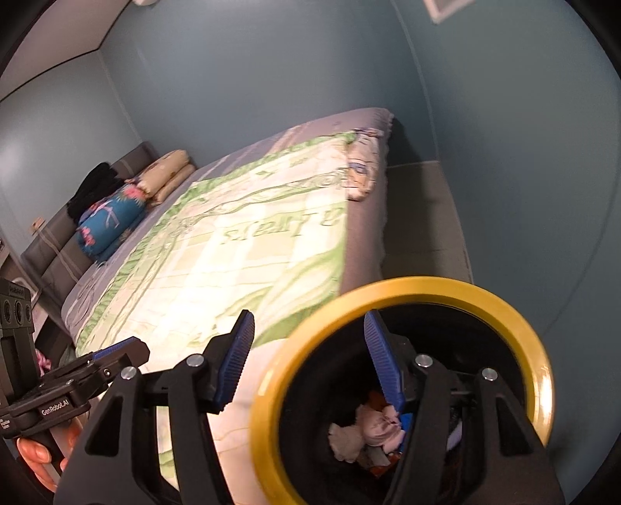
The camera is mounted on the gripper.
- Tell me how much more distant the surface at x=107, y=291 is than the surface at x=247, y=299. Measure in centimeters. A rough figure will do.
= 41
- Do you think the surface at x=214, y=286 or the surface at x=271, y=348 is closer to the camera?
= surface at x=271, y=348
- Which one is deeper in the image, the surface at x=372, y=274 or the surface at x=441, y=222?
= surface at x=441, y=222
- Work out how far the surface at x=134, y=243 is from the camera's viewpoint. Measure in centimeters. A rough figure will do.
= 116
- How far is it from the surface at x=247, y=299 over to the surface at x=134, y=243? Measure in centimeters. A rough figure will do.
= 122
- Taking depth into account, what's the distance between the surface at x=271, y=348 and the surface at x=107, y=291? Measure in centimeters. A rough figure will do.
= 105
